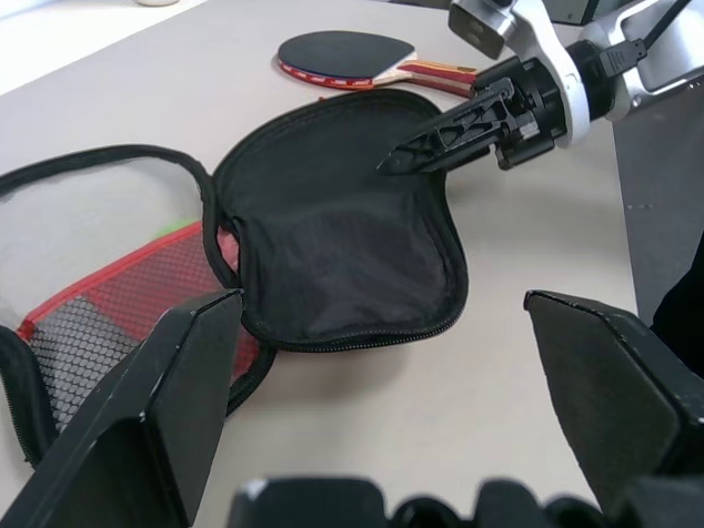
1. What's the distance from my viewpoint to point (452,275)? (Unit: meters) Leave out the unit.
0.231
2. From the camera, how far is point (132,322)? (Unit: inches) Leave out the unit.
8.5
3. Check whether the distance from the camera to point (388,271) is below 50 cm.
yes
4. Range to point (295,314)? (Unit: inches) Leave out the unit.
8.4
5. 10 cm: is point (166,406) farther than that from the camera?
no
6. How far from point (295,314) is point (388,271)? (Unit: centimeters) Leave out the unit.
5.5
